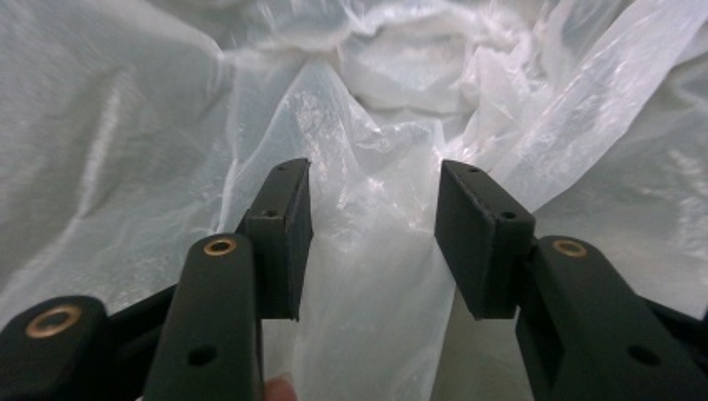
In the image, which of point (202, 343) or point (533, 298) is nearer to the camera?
point (202, 343)

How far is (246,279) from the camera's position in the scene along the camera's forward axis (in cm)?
6.8

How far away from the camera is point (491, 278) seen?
0.08 m

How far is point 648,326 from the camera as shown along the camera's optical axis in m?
0.06

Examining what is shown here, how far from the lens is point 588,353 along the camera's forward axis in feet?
0.17

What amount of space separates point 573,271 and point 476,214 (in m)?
0.03

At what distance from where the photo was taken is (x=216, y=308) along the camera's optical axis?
0.06m

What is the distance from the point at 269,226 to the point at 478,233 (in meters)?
0.05

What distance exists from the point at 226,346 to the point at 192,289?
1.7 cm

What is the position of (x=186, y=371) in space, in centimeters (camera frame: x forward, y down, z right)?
(4.9, 2.3, -2.3)

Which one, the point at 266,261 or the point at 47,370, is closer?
the point at 47,370

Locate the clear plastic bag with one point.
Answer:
(384, 107)

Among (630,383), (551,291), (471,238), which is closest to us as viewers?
(630,383)

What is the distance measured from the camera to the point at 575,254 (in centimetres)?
7.5

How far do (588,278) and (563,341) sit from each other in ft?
0.05

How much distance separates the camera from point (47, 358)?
5.3 centimetres

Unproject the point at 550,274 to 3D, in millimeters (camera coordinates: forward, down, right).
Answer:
(70, 14, 38)

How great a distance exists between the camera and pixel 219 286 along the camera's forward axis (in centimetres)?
6.6
